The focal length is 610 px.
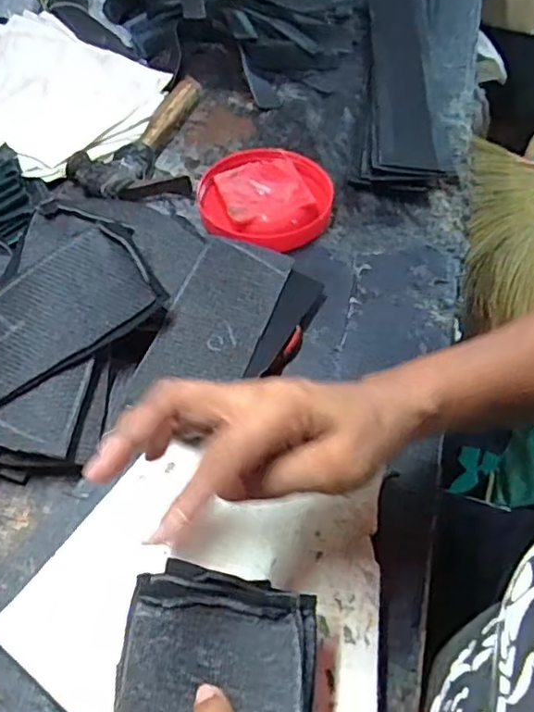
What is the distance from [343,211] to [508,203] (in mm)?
547

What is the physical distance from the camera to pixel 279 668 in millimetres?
277

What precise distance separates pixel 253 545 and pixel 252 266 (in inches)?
8.85

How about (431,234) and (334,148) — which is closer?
(431,234)

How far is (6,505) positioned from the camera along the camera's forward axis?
401 millimetres

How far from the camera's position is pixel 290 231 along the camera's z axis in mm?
534

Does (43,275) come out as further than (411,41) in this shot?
No

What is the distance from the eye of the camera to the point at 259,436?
0.269m

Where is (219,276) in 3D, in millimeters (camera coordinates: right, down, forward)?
(-39, -65, 486)

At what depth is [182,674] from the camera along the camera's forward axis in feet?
0.893

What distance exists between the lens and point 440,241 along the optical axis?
0.547 metres

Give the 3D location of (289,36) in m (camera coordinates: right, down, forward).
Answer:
(0.025, -0.375, 0.700)

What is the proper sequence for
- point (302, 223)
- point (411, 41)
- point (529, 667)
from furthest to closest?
point (411, 41) > point (302, 223) > point (529, 667)

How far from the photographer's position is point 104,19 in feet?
2.323

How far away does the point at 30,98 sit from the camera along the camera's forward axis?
64.9 centimetres

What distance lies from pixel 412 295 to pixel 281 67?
35.6 centimetres

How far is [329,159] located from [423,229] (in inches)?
5.18

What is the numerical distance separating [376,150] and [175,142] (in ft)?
0.683

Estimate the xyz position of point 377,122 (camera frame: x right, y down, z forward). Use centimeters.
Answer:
(11.8, -25.5, 66.4)

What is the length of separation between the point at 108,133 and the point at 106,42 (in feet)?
0.486

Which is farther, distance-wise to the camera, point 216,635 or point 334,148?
point 334,148

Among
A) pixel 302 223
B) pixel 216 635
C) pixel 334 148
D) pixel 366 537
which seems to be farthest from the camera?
pixel 334 148

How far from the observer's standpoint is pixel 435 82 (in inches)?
26.50
